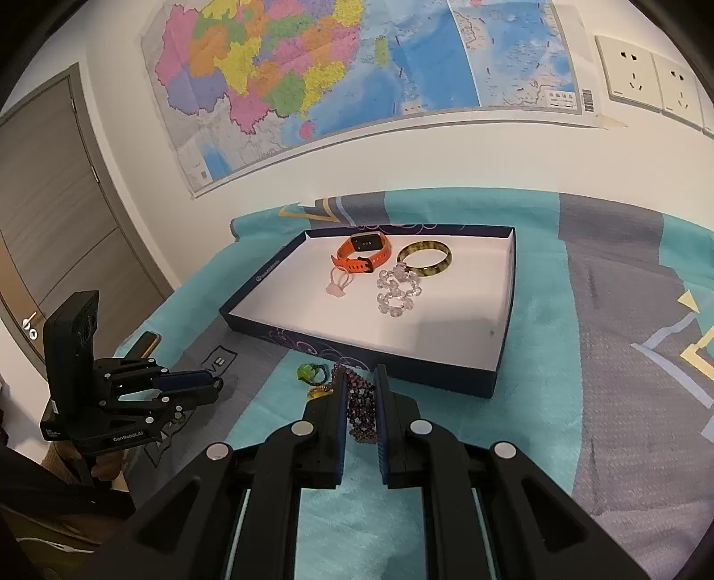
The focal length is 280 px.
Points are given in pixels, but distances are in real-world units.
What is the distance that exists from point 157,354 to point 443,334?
1.314ft

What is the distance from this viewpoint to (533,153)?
249 millimetres

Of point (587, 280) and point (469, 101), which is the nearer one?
point (587, 280)

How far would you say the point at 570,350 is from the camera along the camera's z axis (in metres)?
0.16

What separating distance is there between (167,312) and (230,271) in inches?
5.97

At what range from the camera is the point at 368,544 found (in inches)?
4.44

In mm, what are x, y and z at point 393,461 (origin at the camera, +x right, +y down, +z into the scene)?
(10, 42, 67)

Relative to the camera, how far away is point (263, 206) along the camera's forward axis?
56.1 cm

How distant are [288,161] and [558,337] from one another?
49.6 cm

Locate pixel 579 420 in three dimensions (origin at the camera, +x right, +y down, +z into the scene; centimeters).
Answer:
(14.3, 7.2, 12.2)

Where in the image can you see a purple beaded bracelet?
(359,410)

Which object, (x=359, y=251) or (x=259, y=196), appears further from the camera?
(x=259, y=196)

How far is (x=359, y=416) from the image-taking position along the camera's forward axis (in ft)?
0.39

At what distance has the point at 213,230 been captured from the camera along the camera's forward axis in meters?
0.74

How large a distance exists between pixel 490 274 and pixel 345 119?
1.007 feet

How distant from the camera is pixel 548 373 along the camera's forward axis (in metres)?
0.16

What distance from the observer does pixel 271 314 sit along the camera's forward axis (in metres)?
0.31

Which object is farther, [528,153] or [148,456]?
[528,153]
